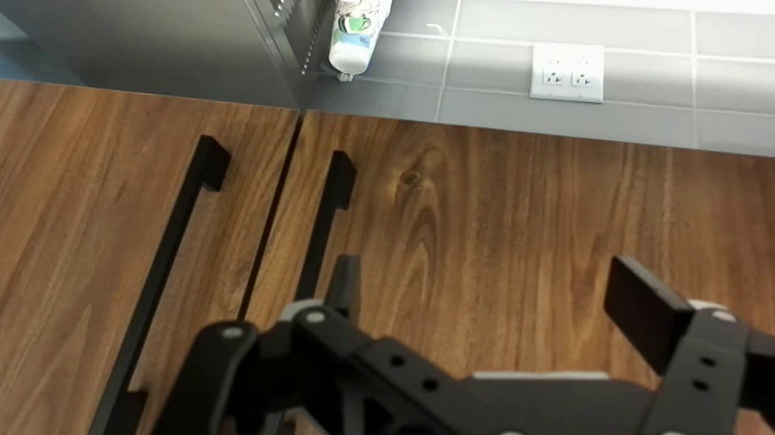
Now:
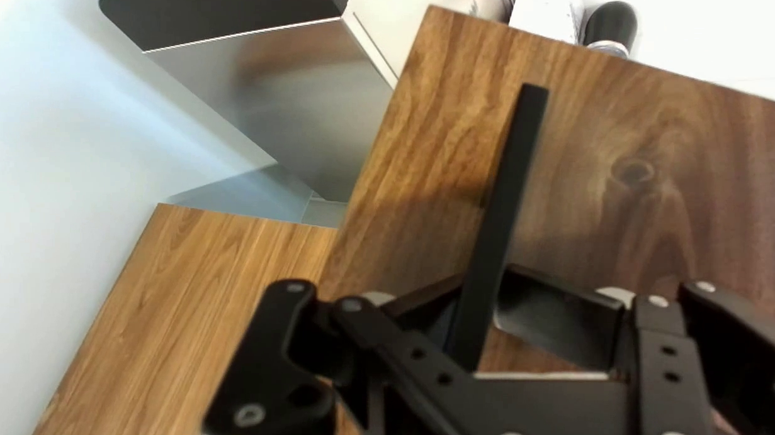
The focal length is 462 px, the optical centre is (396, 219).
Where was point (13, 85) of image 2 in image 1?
out of view
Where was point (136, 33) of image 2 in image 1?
out of view
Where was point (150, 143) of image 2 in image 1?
out of view
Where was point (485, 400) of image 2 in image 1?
on the gripper
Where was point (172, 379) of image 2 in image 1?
out of view
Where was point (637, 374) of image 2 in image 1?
on the gripper
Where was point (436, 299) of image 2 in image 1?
on the gripper
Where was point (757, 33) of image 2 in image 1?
out of view
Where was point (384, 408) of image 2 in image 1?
on the gripper
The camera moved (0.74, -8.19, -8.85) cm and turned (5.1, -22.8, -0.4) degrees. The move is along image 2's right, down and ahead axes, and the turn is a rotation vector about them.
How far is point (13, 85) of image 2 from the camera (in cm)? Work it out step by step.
Same point in image 1: out of view, so can't triangulate
Depth ≈ 61.9 cm
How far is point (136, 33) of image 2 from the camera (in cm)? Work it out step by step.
Same point in image 1: out of view, so can't triangulate
Depth ≈ 63.0 cm
